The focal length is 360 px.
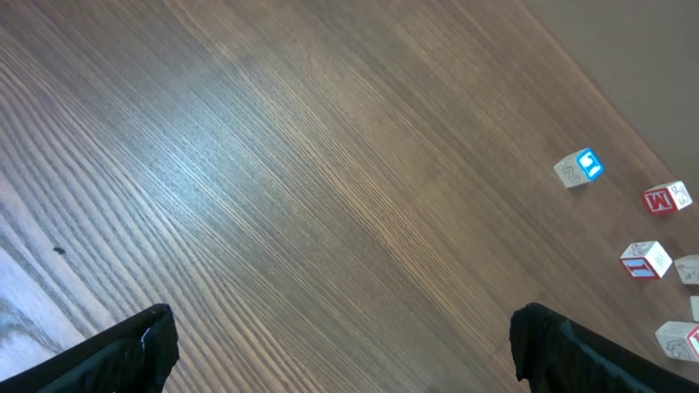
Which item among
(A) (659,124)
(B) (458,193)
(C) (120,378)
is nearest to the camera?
(C) (120,378)

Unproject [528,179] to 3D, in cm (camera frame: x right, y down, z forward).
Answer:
(19.9, -2.0, 39.7)

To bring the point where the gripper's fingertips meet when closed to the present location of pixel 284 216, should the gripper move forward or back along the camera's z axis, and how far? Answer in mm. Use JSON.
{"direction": "forward", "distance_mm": 212}

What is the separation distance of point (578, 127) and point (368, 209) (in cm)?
30.7

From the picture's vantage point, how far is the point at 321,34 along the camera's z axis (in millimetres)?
365

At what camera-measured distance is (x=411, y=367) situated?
306 millimetres

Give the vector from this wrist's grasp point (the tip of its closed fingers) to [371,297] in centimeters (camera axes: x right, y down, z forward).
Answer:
(1.9, 5.4, 21.6)

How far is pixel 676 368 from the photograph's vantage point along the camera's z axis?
392 mm

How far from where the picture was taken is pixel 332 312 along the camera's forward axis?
299mm

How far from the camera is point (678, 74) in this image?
404mm

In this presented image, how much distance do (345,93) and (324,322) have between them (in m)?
0.218

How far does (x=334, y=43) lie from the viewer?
367 millimetres

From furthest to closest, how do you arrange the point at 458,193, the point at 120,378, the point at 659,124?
the point at 659,124
the point at 458,193
the point at 120,378

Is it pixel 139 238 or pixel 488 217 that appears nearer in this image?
pixel 139 238

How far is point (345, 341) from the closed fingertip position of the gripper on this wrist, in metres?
0.219

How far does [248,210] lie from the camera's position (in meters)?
0.299

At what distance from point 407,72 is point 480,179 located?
0.139 meters

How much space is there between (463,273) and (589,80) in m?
0.336

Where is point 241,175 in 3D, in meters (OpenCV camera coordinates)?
(-0.094, -0.019, 0.305)

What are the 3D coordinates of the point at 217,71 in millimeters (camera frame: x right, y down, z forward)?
(-122, -115, 322)

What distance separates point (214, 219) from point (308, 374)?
0.478 ft

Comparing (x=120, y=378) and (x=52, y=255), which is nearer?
(x=120, y=378)

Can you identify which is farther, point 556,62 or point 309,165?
point 556,62

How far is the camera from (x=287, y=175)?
31.7cm

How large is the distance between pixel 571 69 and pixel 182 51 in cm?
46.9

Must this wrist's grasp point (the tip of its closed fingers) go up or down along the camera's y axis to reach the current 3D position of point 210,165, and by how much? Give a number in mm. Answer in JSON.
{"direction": "up", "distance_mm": 61}

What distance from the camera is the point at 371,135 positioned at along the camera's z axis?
352 millimetres
